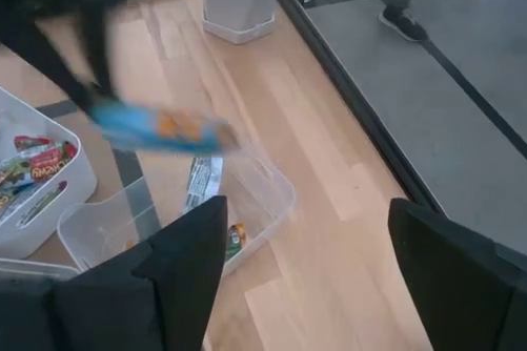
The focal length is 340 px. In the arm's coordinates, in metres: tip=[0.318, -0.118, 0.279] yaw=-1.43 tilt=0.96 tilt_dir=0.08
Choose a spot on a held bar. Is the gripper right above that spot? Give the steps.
Held bar: at (157, 128)
Going straight down, the gripper lands at: (263, 337)
Offset right in the picture ≈ -0.078 m
Offset up in the picture ≈ 0.085 m
Picture right, in the arm's axes = (cos(yaw), sin(yaw)) = (cos(-1.43), sin(-1.43)) = (0.140, -0.990)
Picture up, in the arm's axes = (-sin(yaw), cos(yaw)) = (0.990, 0.140)
Move = offset right × picture right + offset up × picture up = -0.078 × (0.140, -0.990) + 0.085 × (0.990, 0.140) = (0.073, 0.089) m
Goal = tip + move = (0.318, -0.118) + (0.073, 0.089) = (0.391, -0.029) m
Distance to move = √(0.073² + 0.089²) = 0.115 m
Lined up (within 0.02 m)? 0.115 ≥ 0.02, so no
